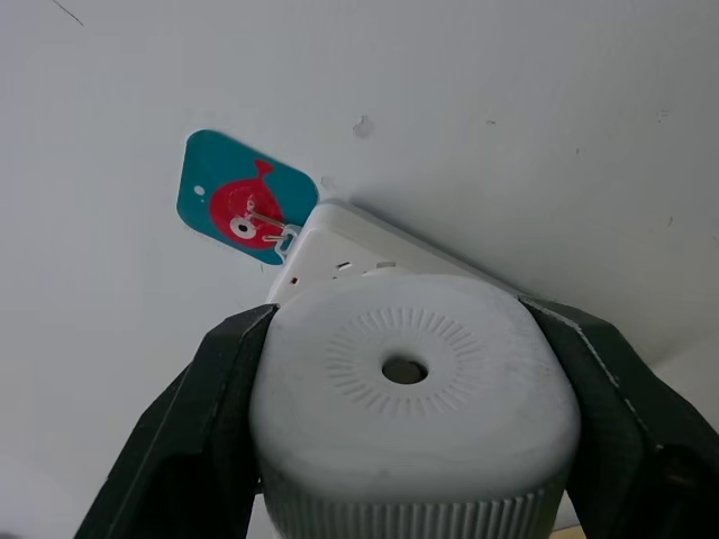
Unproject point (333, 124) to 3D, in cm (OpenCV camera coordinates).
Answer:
(-1.0, -5.8, 17.3)

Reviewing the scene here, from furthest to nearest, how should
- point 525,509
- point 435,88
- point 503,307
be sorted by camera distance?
point 435,88 > point 503,307 > point 525,509

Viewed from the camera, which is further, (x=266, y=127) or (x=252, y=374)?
(x=266, y=127)

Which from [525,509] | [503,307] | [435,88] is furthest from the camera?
[435,88]

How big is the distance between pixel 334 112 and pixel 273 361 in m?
0.121

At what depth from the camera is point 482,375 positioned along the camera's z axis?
0.245ft

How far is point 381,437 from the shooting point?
65mm

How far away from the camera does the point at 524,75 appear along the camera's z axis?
0.153 meters

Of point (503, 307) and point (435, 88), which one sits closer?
point (503, 307)

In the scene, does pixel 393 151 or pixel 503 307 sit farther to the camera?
pixel 393 151

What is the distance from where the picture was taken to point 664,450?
55 mm

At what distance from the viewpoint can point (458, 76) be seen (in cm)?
15.7

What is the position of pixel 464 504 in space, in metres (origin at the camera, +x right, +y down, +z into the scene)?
(0.015, 0.033, 0.061)

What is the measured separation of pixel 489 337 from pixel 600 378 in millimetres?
21

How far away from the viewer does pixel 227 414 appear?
0.063m

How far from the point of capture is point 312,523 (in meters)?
0.064

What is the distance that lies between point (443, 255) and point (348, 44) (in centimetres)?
9.0

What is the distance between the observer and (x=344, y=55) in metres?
0.158

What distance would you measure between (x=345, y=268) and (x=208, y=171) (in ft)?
0.240

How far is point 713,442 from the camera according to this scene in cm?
5.6

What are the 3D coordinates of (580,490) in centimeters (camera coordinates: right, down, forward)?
(3.5, 3.5, 6.9)

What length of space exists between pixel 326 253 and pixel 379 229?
2.4 cm
